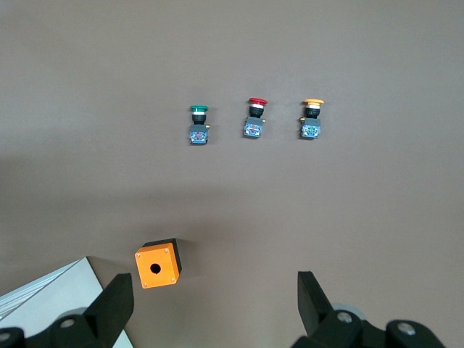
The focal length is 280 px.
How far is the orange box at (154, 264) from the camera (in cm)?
57.3
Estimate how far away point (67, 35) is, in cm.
58.6
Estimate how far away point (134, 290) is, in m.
0.654
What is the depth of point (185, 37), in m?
0.581
